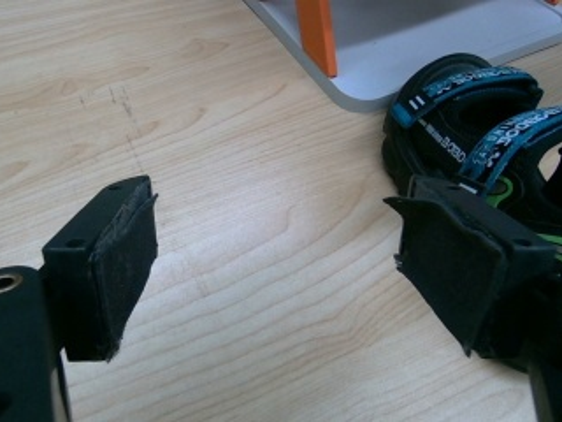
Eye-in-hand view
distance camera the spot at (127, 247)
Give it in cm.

8.7 centimetres

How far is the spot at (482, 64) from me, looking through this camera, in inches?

9.7 inches

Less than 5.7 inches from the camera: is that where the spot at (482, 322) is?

yes

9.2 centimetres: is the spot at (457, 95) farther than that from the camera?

yes

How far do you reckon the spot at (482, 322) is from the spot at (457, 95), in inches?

6.5 inches

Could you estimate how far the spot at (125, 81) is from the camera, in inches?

10.6 inches

